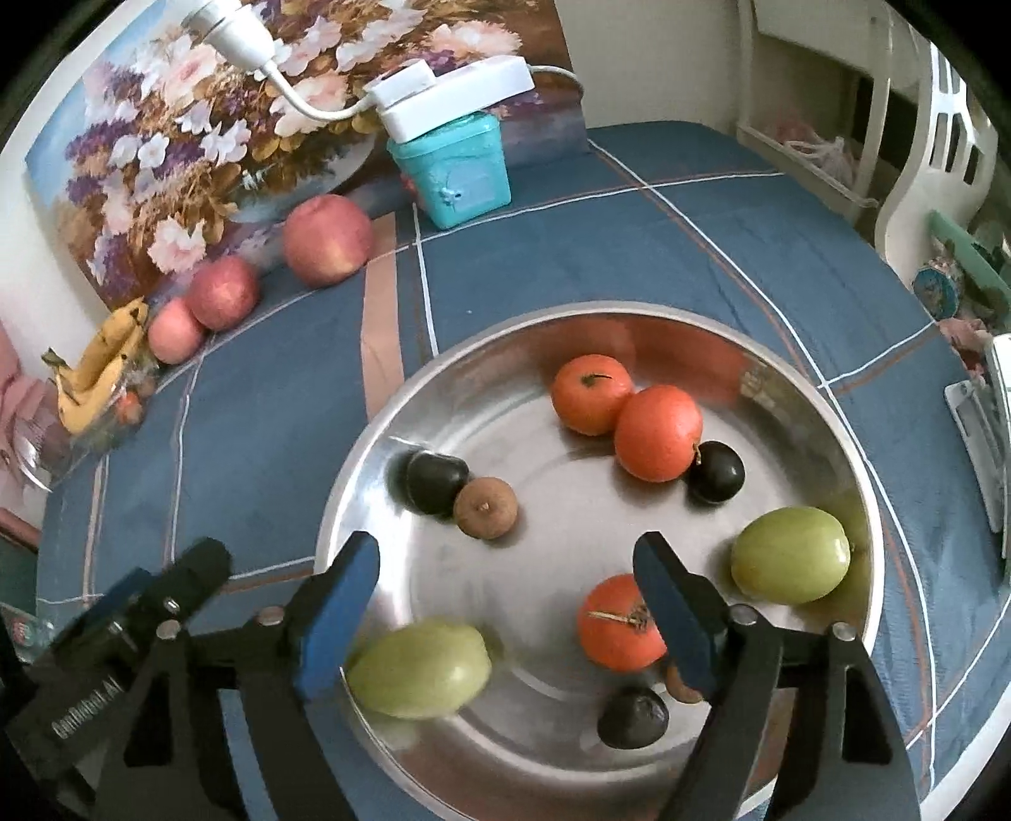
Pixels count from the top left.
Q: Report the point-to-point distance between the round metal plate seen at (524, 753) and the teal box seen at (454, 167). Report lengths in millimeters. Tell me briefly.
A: Roughly 346 mm.
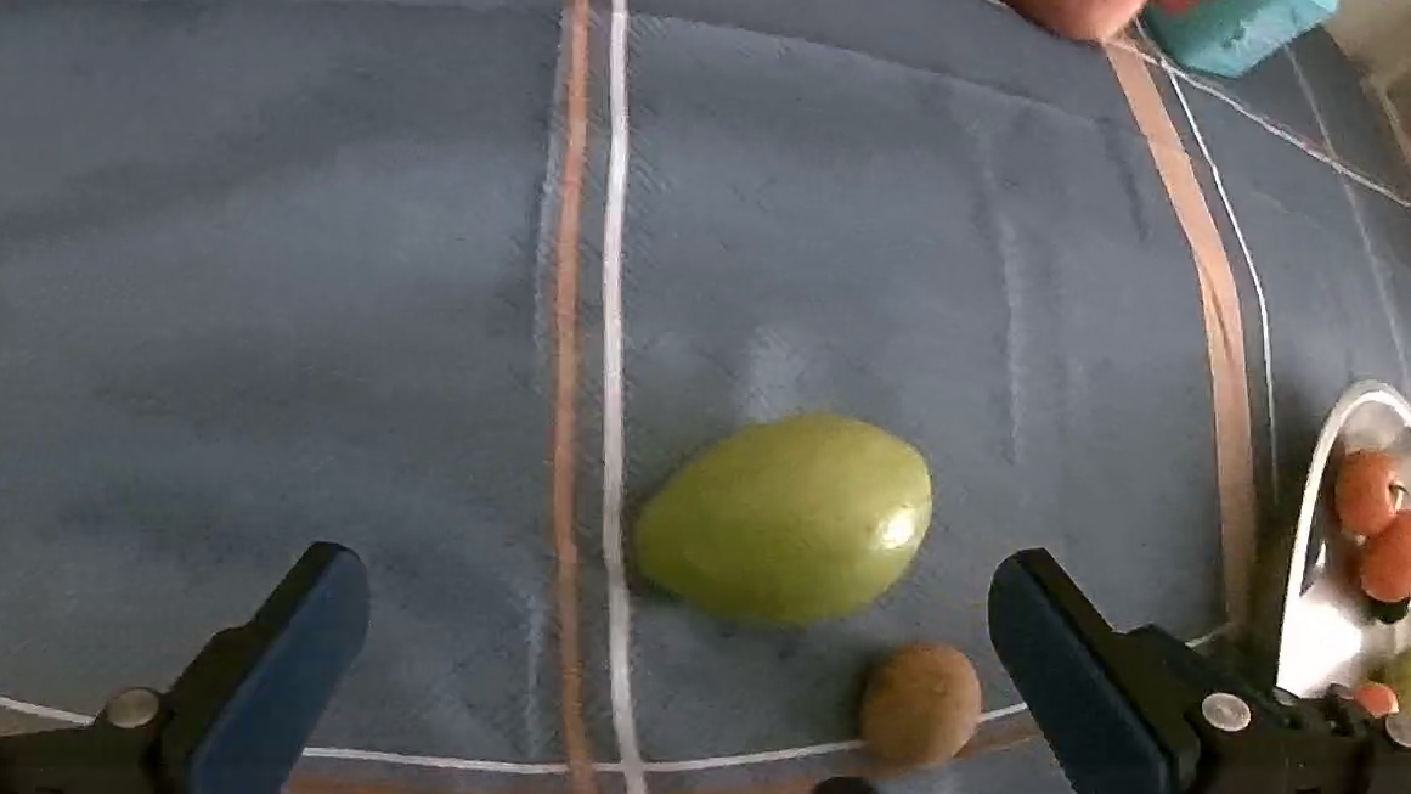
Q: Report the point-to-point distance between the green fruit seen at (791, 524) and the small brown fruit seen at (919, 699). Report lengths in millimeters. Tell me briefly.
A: Roughly 49 mm.
